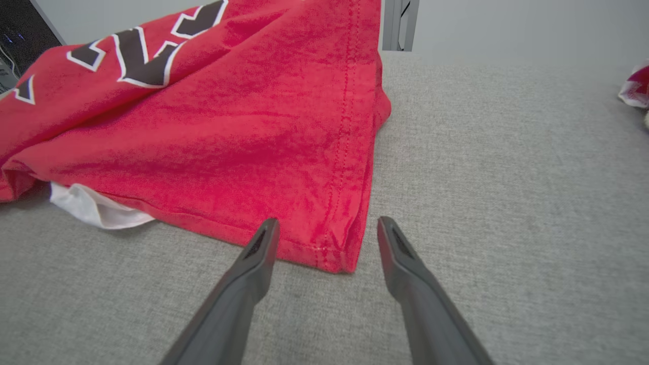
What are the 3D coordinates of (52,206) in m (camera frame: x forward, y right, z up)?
(0.158, -0.178, -0.003)

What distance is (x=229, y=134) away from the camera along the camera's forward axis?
133mm

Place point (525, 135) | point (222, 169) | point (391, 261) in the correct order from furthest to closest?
1. point (525, 135)
2. point (222, 169)
3. point (391, 261)

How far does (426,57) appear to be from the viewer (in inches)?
10.46

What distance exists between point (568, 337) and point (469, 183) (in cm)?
7.9

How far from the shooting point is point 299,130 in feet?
0.436

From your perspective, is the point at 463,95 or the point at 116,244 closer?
the point at 116,244

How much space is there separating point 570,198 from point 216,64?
20.6cm

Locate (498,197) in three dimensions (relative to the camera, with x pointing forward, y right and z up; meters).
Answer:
(0.129, 0.092, 0.002)

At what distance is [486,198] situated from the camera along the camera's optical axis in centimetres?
12.9

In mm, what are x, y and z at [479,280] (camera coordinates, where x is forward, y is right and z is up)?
(104, 66, -33)

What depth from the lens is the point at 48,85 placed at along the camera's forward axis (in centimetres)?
13.8

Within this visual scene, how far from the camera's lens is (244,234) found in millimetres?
127

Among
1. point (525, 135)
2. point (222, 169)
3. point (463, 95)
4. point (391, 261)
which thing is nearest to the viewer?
point (391, 261)

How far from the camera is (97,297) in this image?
118 millimetres

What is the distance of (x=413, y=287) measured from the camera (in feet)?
0.235

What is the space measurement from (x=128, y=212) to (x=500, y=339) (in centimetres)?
18.5

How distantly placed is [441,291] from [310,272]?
0.194 feet

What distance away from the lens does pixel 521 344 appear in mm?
89

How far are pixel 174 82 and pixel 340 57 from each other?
0.325 feet

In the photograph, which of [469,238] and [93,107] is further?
[93,107]

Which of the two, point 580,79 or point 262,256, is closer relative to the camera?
point 262,256

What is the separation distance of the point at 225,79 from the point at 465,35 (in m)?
0.581
